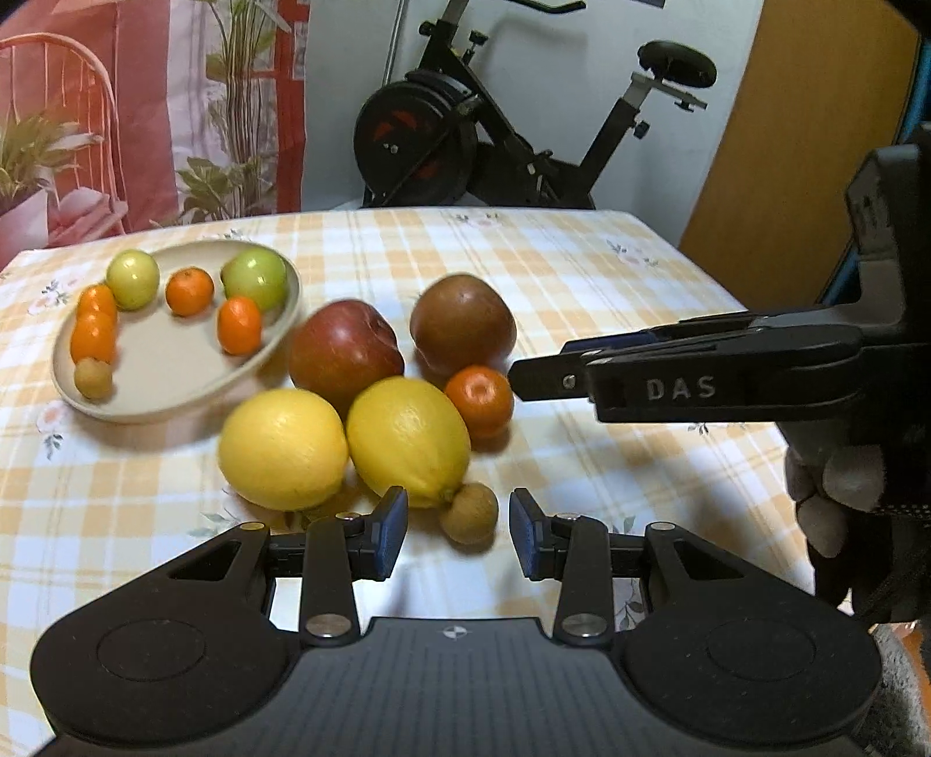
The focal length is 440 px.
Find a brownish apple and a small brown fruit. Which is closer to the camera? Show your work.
Brownish apple: at (463, 331), depth ≈ 24.5 cm
Small brown fruit: at (469, 513), depth ≈ 18.9 cm
Comparison: 18.9 < 24.5
Answer: small brown fruit
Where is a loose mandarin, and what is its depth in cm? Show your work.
Location: (479, 399)
Edge pixels: (465, 368), (502, 431)
Apparent size = √((502 − 465)² + (431 − 368)²) = 73 px
Actual size ≈ 4.0 cm
Distance from the camera = focal length × actual size / apparent size = 440 × 4.0 / 73 = 24.1 cm
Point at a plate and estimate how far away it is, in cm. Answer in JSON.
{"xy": [169, 373], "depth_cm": 24.0}
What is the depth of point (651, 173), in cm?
117.0
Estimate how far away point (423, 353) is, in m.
0.256
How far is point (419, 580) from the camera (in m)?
0.186
